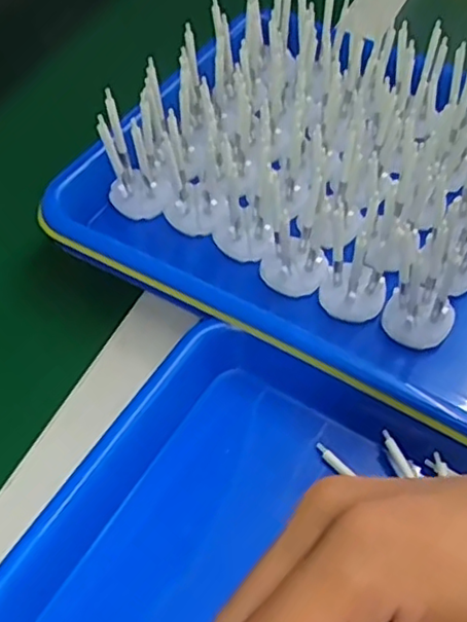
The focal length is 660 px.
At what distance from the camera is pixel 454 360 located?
0.342 meters

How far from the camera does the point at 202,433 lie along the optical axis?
0.332 m

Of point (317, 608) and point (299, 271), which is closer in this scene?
point (317, 608)

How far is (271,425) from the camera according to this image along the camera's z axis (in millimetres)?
333

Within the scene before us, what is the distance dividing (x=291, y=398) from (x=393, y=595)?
0.617ft

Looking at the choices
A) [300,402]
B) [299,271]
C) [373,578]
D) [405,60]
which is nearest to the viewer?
[373,578]

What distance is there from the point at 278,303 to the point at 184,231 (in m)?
0.074

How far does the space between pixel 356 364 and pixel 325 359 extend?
0.050 feet

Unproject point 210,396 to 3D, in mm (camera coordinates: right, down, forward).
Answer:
(-11, 45, 338)

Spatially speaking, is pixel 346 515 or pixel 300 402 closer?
pixel 346 515

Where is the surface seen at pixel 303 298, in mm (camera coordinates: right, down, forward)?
(40, -6, 370)

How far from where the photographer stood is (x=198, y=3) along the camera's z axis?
1.583ft

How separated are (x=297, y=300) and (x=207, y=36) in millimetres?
190

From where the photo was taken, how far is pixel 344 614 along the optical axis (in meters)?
0.153

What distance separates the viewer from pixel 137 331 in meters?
0.367

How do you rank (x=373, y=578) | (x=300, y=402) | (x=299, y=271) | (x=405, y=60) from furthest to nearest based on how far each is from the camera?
(x=405, y=60) → (x=299, y=271) → (x=300, y=402) → (x=373, y=578)

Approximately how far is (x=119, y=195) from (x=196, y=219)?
5.1 cm

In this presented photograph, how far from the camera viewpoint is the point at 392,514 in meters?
0.162

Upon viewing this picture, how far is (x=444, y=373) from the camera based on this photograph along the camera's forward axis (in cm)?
33.7

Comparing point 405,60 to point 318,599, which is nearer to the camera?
point 318,599

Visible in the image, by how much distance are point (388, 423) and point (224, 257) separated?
0.141 m

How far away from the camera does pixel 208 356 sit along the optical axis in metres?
0.336

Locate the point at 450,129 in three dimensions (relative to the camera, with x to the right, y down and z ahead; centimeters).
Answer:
(13.0, -10.8, 39.9)
